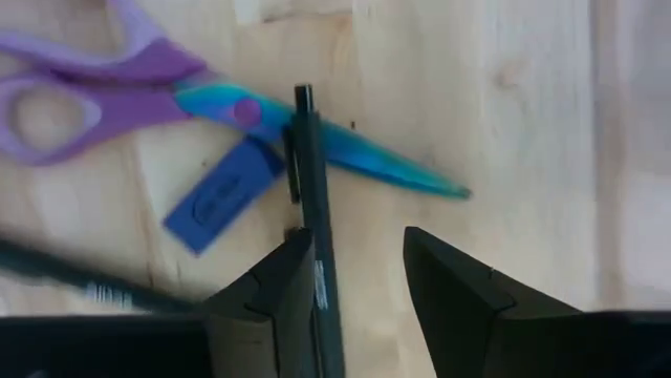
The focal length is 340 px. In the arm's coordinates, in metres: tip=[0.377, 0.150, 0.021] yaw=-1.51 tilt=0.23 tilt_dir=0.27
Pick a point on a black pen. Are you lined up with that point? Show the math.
Black pen: at (311, 200)
Where the gripper would land: (364, 226)
Offset right in the picture ≈ -0.019 m
Offset up in the picture ≈ 0.013 m
Picture right, in the arm's axes = (cos(yaw), sin(yaw)) = (cos(-1.51), sin(-1.51)) = (0.061, -0.998)
Picture up, in the arm's axes = (-sin(yaw), cos(yaw)) = (0.998, 0.061)
Move = offset right × picture right + offset up × picture up = -0.019 × (0.061, -0.998) + 0.013 × (0.998, 0.061) = (0.012, 0.020) m
Goal = tip + move = (0.377, 0.150) + (0.012, 0.020) = (0.389, 0.170) m
Distance to move = √(0.012² + 0.020²) = 0.023 m
Lined up (within 0.02 m)? 0.023 ≥ 0.02, so no
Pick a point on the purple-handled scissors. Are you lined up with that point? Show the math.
Purple-handled scissors: at (127, 84)
Where the gripper would land: (364, 226)
Offset right in the picture ≈ -0.084 m
Offset up in the picture ≈ 0.054 m
Picture right, in the arm's axes = (cos(yaw), sin(yaw)) = (cos(-1.51), sin(-1.51)) = (0.061, -0.998)
Picture up, in the arm's axes = (-sin(yaw), cos(yaw)) = (0.998, 0.061)
Move = offset right × picture right + offset up × picture up = -0.084 × (0.061, -0.998) + 0.054 × (0.998, 0.061) = (0.049, 0.087) m
Goal = tip + move = (0.377, 0.150) + (0.049, 0.087) = (0.426, 0.237) m
Distance to move = √(0.049² + 0.087²) = 0.100 m
Lined up (within 0.02 m)? 0.100 ≥ 0.02, so no
